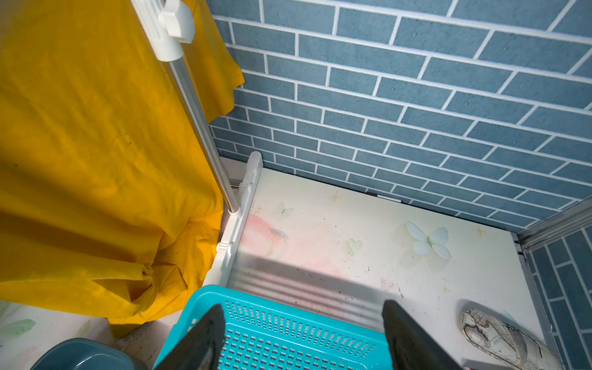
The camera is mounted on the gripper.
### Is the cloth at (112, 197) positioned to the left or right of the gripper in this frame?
left

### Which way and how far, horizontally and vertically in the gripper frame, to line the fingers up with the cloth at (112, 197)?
left: 23 centimeters / down: 3 centimeters

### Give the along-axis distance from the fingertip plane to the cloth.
16 centimeters

